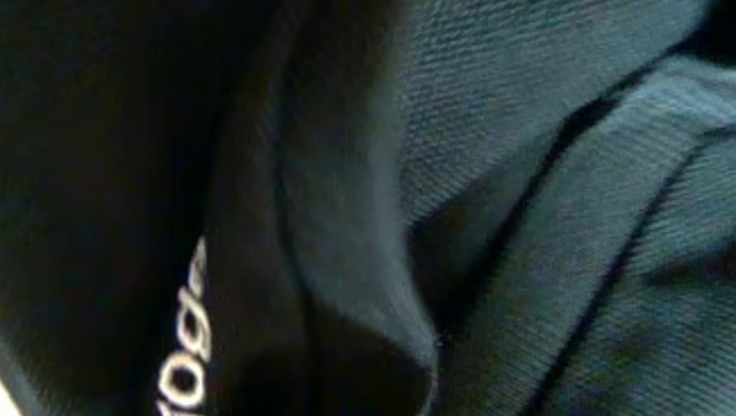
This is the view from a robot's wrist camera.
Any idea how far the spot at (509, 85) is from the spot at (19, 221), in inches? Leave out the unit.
3.7
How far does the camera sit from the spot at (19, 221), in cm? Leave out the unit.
13.6
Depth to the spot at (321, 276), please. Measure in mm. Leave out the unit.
118
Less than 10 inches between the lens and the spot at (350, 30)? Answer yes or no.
yes
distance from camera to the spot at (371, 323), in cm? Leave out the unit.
11.8
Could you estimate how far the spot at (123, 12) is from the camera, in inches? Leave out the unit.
4.8
